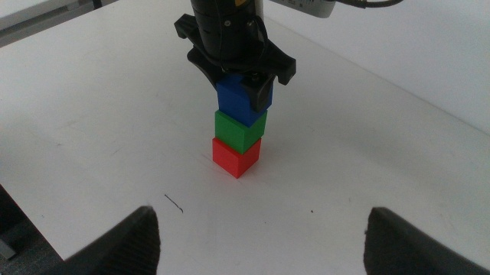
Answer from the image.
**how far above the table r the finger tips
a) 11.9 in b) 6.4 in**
a

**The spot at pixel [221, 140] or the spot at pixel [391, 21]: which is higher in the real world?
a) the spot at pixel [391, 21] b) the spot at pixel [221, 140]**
a

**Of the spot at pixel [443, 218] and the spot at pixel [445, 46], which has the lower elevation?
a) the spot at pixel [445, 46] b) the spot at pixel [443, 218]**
b

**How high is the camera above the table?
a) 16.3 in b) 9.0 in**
a

